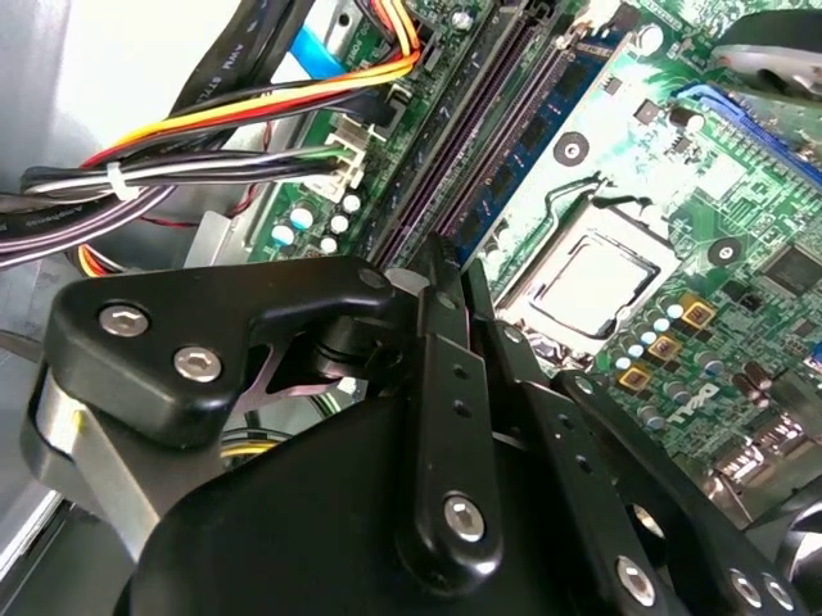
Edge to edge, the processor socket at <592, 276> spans 5.4 cm.
